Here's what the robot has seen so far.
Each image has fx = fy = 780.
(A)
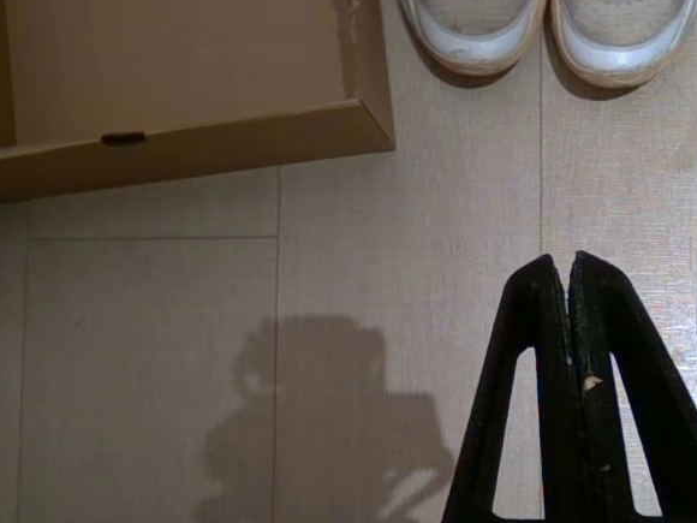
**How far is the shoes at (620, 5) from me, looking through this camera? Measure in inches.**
approx. 20.8 inches

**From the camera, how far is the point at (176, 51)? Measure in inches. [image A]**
approx. 26.1 inches

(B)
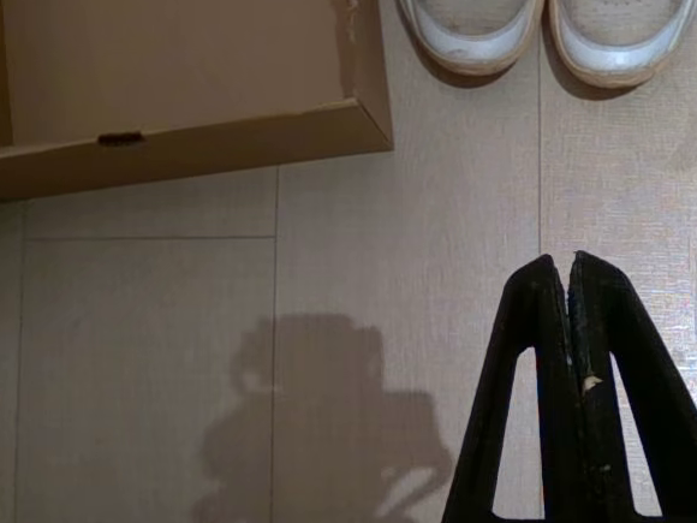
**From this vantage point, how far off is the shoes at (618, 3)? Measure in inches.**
approx. 20.8 inches

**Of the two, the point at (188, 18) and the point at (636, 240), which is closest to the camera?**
the point at (636, 240)

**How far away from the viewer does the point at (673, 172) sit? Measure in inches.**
approx. 22.2 inches

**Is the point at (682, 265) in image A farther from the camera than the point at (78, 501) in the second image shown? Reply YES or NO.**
NO

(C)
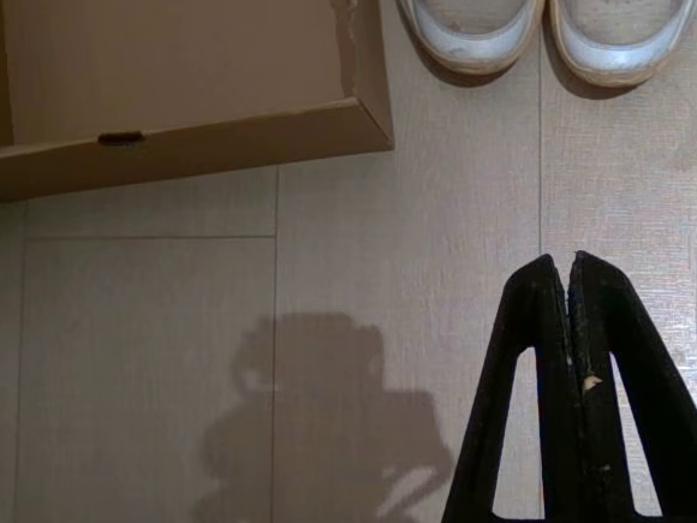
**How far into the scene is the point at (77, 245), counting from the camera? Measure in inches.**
approx. 26.4 inches

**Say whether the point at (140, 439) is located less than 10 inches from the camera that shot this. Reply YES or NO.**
NO

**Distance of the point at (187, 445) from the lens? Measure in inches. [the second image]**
approx. 24.9 inches

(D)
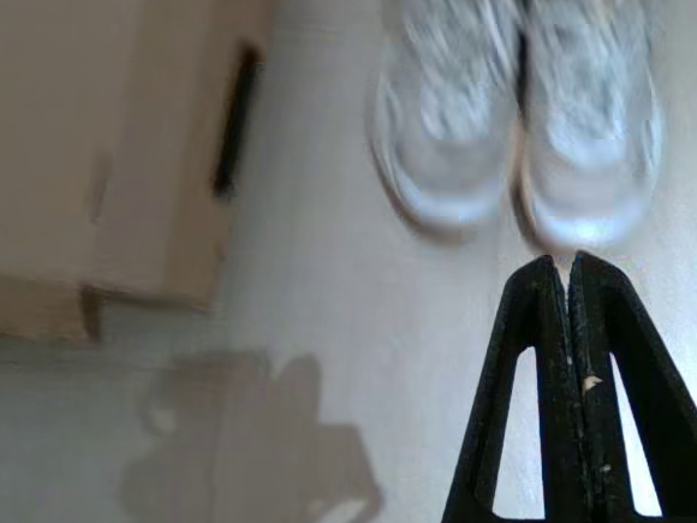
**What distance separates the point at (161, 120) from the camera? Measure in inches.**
approx. 21.3 inches

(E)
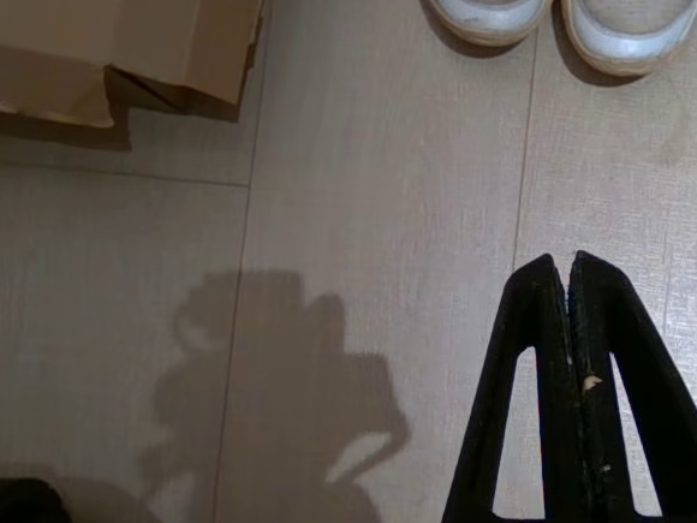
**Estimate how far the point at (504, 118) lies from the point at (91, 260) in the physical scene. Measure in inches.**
approx. 13.1 inches

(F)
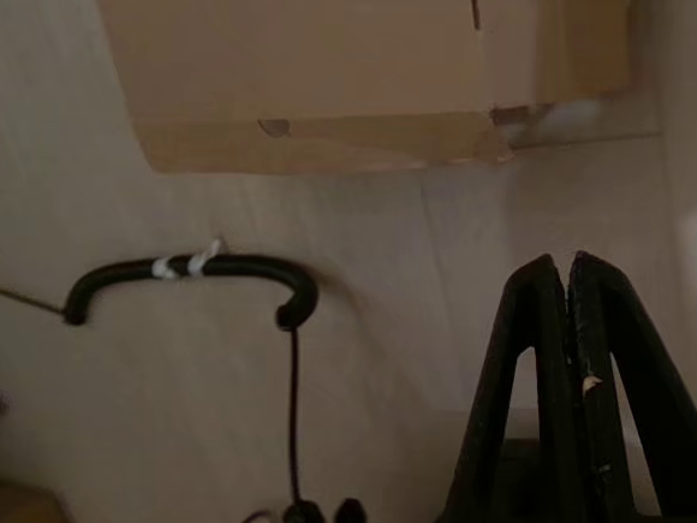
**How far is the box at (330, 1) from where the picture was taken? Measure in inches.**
approx. 18.2 inches

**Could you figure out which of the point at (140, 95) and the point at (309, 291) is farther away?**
the point at (309, 291)

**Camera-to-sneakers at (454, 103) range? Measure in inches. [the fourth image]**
approx. 22.7 inches

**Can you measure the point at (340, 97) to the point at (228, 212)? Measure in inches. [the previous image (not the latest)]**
approx. 4.8 inches

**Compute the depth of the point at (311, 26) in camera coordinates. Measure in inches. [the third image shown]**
approx. 25.2 inches

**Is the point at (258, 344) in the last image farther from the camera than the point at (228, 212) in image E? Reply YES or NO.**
YES

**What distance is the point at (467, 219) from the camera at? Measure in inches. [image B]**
approx. 23.5 inches

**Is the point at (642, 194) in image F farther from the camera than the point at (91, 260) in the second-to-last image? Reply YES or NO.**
NO

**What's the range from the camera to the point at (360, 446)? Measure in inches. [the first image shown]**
approx. 23.7 inches

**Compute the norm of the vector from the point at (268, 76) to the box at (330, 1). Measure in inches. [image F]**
approx. 2.9 inches

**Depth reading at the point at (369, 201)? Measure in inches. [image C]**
approx. 24.3 inches

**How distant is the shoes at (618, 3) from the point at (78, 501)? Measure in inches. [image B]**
approx. 21.9 inches

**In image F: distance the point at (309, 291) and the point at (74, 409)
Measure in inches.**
approx. 23.0 inches

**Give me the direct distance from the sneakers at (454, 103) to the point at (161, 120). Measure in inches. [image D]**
approx. 7.9 inches

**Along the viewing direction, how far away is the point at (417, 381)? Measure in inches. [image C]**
approx. 23.4 inches

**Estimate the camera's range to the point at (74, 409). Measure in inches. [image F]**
approx. 46.2 inches

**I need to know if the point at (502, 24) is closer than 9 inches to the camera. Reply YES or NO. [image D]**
NO

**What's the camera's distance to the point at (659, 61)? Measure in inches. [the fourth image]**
approx. 24.3 inches

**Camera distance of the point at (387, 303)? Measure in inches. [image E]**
approx. 23.5 inches

